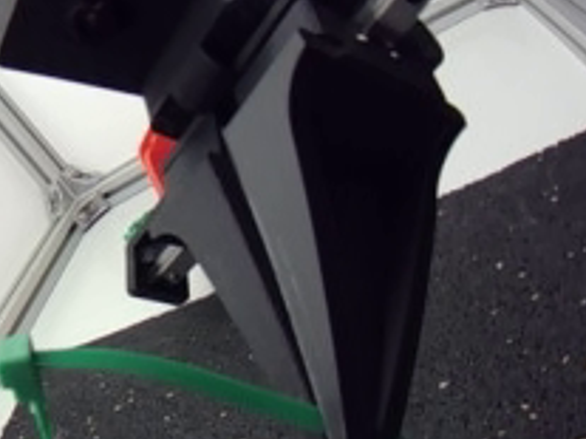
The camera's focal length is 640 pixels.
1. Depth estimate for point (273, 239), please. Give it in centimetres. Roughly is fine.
approx. 13 centimetres
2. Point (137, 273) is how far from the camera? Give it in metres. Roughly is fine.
approx. 0.20 metres
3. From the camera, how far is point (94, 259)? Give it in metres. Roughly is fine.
approx. 0.79 metres
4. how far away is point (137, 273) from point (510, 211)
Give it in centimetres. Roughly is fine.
approx. 29 centimetres
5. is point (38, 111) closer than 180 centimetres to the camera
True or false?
true
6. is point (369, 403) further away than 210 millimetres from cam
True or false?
false
